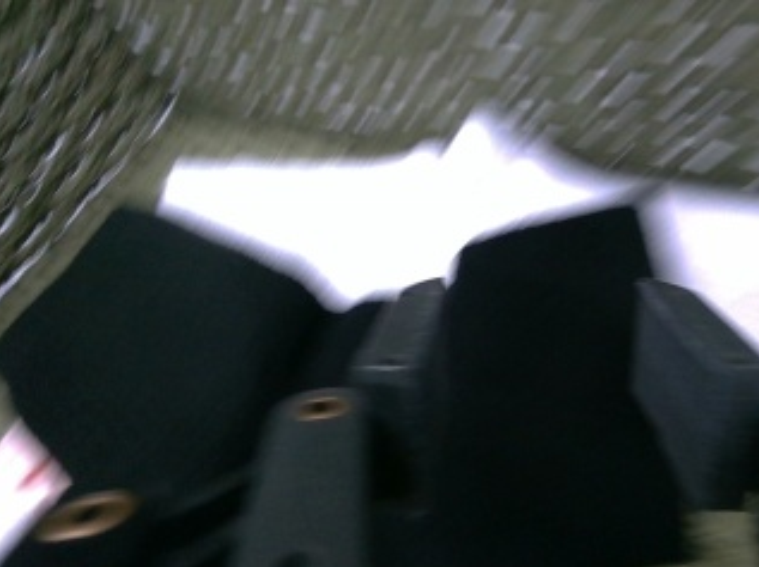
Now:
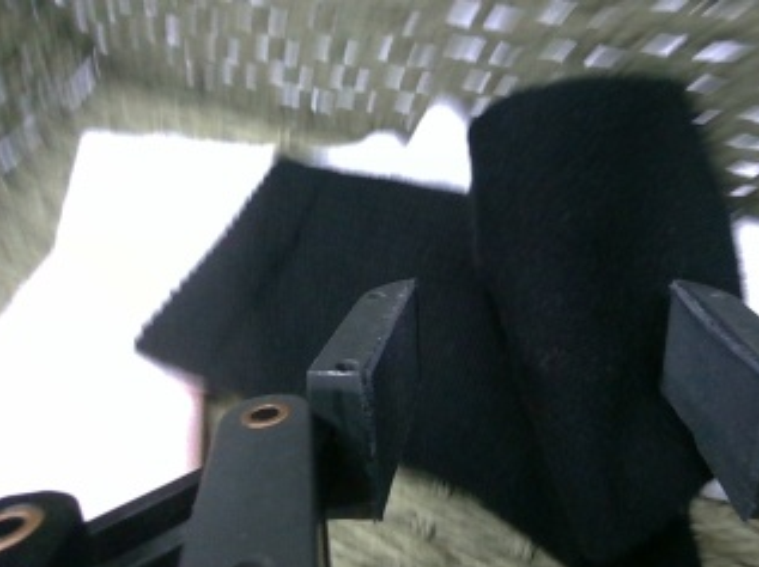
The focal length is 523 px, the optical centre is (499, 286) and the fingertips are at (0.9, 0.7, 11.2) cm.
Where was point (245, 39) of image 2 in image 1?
[304, 67]
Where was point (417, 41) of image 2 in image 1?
[454, 58]
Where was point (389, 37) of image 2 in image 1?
[432, 52]
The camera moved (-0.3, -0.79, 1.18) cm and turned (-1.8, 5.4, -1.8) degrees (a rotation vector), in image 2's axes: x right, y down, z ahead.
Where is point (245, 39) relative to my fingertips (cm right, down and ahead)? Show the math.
Same point in image 1: (304, 67)
Lens distortion: small
Without the rotation = (304, 67) rotated by (1.8, -5.4, 1.8) degrees = (250, 31)
Shift in y = 31 - 39 = -8 px, too small to triangulate
Depth ≈ 16.7 cm
Right of the camera = (x - centre x) × depth / focal length = (245 - 499) × 16.7 / 523 = -8.1 cm
Down from the camera = (y - centre y) × depth / focal length = (39 - 286) × 16.7 / 523 = -7.9 cm
From the fingertips = (right, down, depth) - fingertips = (-8.1, -7.9, 16.7) - (0.9, 0.7, 11.2) = (-9.0, -8.6, 5.5) cm
Between the fingers? no
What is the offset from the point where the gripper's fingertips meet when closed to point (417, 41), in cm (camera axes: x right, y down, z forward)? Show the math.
Same point in image 1: (454, 58)
Lens distortion: small
Without the rotation = (454, 58) rotated by (1.8, -5.4, 1.8) degrees = (410, 33)
Shift in y = 33 - 41 = -8 px, too small to triangulate
Depth ≈ 14.1 cm
Right of the camera = (x - centre x) × depth / focal length = (417 - 499) × 14.1 / 523 = -2.2 cm
Down from the camera = (y - centre y) × depth / focal length = (41 - 286) × 14.1 / 523 = -6.6 cm
From the fingertips = (right, down, depth) - fingertips = (-2.2, -6.6, 14.1) - (0.9, 0.7, 11.2) = (-3.1, -7.3, 2.9) cm
Between the fingers? no
